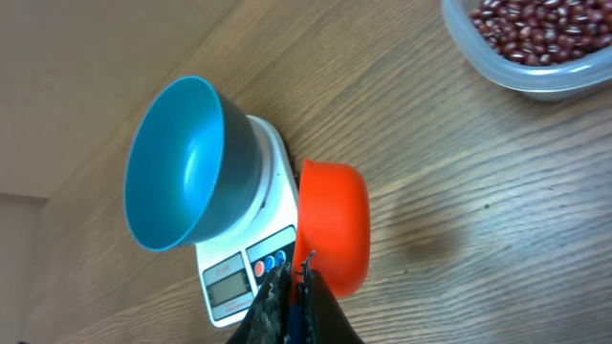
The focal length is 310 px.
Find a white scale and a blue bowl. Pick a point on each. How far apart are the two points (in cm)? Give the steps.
White scale: pixel (251, 247), depth ≈ 31.4 cm
Blue bowl: pixel (194, 161), depth ≈ 36.9 cm
Gap in the image plane ≈ 11.8 cm
Depth gap = 36.9 - 31.4 = 5.5 cm
Straight-line distance = √(gap in the image plane² + depth gap²) = √(11.8² + 5.5²) = 13.0 cm
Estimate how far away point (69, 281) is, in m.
0.64
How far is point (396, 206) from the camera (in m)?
0.26
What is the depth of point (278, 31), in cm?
39.7
